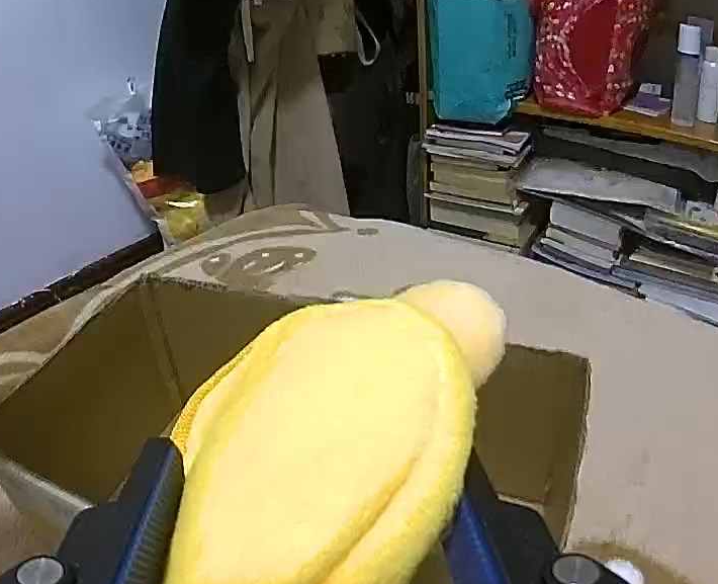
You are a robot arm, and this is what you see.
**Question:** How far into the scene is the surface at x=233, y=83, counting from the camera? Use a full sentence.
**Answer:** The surface at x=233, y=83 is at a depth of 114.9 cm.

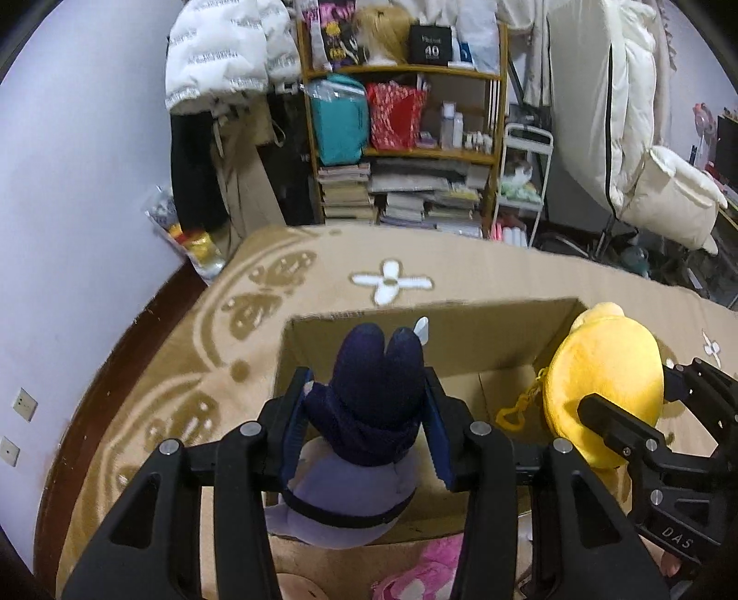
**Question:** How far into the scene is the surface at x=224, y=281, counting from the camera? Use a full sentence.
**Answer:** The surface at x=224, y=281 is at a depth of 44.6 cm.

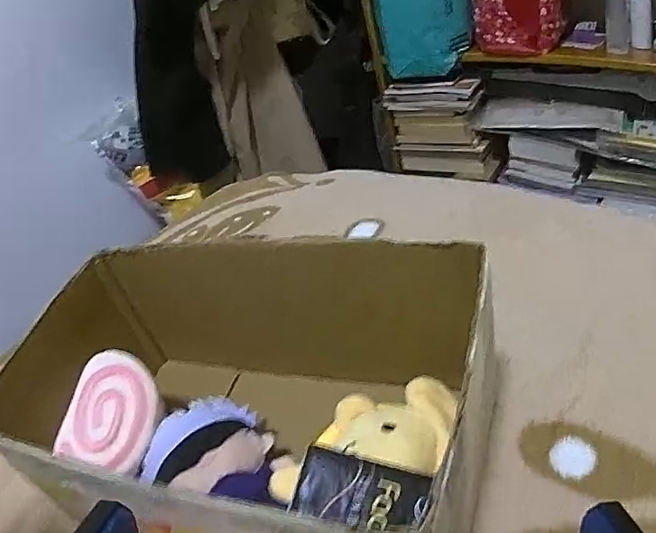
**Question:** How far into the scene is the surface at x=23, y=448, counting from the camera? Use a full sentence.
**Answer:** The surface at x=23, y=448 is at a depth of 22.2 cm.

